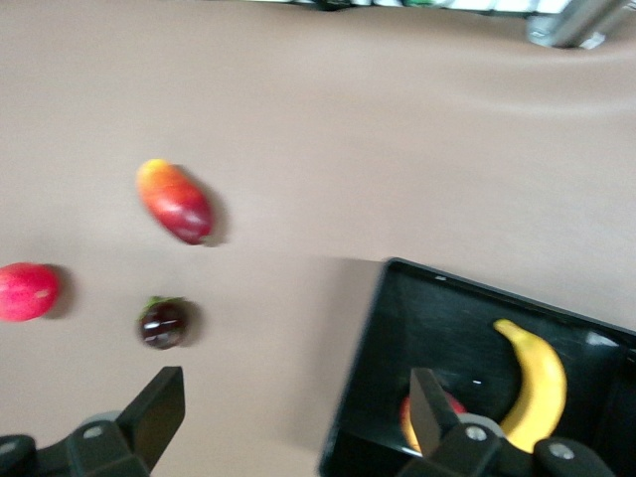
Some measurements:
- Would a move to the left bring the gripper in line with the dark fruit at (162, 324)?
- Yes
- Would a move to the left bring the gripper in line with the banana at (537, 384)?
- No
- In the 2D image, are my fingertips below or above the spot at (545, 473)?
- Above
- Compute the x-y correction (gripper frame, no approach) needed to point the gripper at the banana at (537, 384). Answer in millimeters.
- Right 252 mm, then down 119 mm
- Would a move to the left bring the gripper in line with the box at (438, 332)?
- No
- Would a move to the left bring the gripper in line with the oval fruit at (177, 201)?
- Yes
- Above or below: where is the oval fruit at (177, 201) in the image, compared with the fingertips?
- Above
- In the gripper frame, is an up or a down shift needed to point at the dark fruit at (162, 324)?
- Down
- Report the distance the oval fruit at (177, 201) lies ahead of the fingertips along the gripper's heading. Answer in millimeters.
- 297 mm
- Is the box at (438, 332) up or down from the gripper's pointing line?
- Down
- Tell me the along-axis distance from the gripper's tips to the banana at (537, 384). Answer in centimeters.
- 25.5 cm
